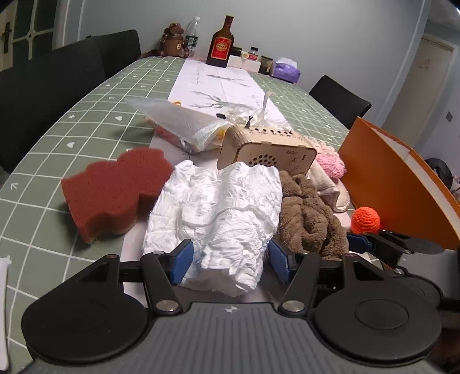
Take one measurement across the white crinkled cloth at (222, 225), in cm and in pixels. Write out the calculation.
Real span ~ 9.5 cm
Edge pixels: (150, 213), (273, 234)
Span in pixels = sqrt((273 - 150)**2 + (234 - 213)**2) = 125 px
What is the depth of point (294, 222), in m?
0.179
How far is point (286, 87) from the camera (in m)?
0.877
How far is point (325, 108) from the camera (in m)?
0.784
